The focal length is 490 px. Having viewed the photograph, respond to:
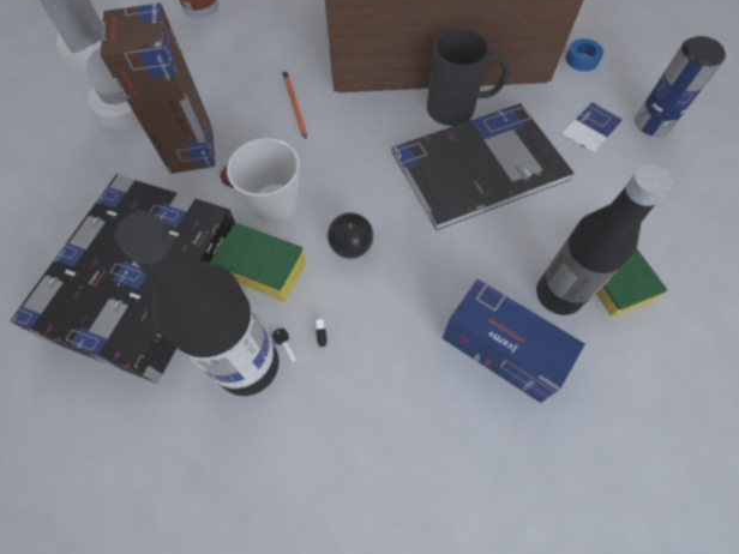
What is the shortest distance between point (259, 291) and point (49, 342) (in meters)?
0.260

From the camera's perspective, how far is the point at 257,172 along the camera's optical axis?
66.7cm

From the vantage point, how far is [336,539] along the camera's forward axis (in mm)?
502

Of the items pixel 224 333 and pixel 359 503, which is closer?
pixel 224 333

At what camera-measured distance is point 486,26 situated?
685mm

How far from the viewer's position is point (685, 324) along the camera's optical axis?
23.66 inches

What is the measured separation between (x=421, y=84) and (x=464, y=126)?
10.9cm

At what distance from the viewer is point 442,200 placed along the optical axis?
66.6cm

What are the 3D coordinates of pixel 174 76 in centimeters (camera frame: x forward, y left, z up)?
(56.6, 22.6, 23.3)

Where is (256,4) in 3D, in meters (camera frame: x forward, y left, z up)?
(0.874, 0.203, 0.488)

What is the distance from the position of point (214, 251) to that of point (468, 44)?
1.484 feet

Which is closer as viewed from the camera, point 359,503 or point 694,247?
point 359,503

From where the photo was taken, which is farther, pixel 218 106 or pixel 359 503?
pixel 218 106

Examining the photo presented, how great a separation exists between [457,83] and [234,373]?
1.565 ft

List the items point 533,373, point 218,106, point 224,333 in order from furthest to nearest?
point 218,106, point 533,373, point 224,333

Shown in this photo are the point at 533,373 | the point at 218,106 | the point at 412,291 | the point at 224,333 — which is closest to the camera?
the point at 224,333

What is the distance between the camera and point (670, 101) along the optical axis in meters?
0.670

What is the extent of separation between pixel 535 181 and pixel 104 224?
56.3 cm

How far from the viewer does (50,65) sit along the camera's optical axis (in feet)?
2.661

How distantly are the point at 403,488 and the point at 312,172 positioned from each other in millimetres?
435

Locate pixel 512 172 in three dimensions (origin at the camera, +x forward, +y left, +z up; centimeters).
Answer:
(68.6, -19.9, 14.6)

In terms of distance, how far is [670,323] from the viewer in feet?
1.974

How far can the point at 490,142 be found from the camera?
71.1cm
